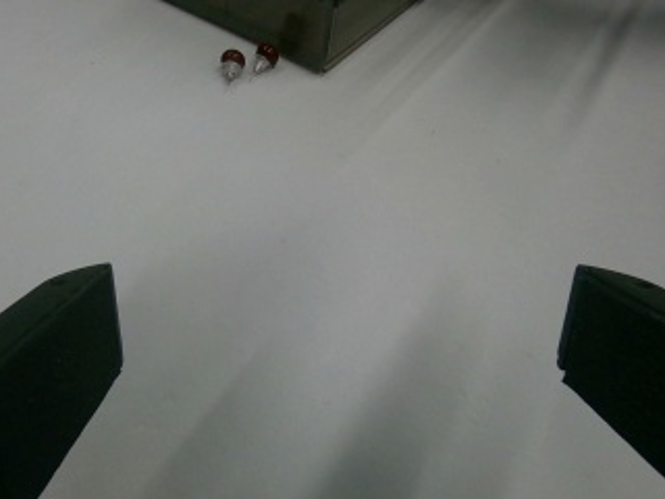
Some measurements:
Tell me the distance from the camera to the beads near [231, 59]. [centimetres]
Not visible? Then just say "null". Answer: ~20.4 centimeters
